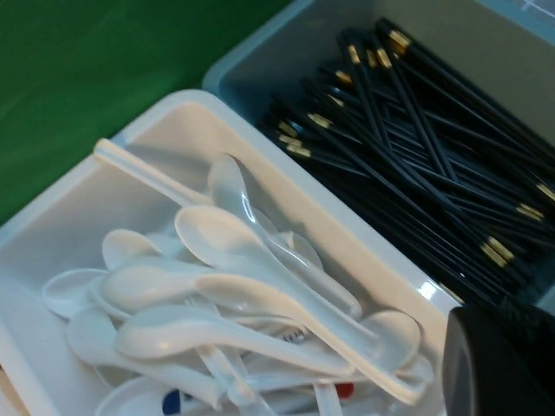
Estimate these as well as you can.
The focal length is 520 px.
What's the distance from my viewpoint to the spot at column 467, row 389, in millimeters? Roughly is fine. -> 97 millimetres.
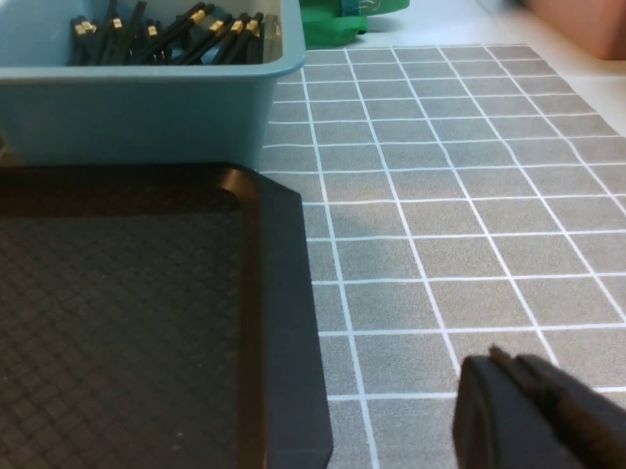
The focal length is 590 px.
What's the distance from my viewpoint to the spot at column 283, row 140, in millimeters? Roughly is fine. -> 446 millimetres.
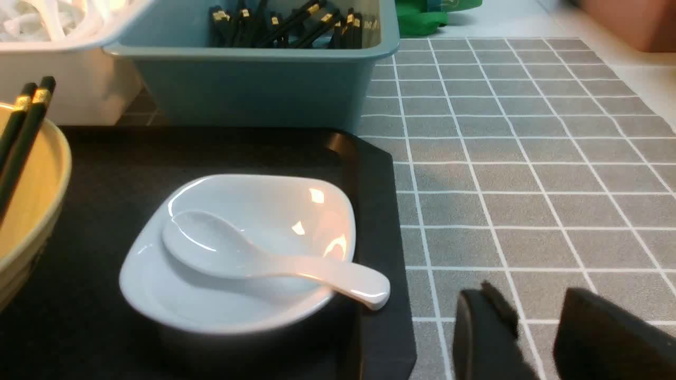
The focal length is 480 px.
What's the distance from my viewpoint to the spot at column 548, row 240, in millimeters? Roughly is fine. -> 315 millimetres.
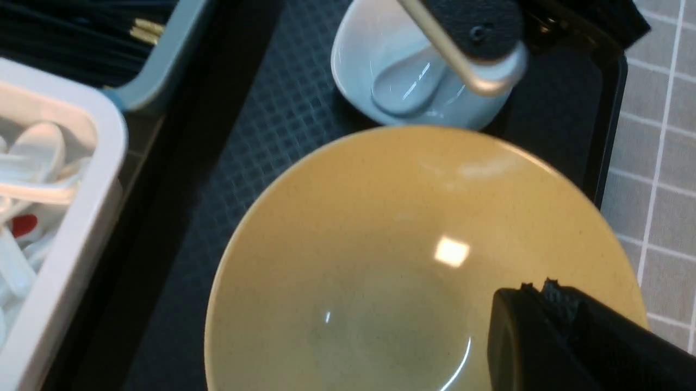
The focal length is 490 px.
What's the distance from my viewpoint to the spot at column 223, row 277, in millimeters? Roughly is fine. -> 248 millimetres.
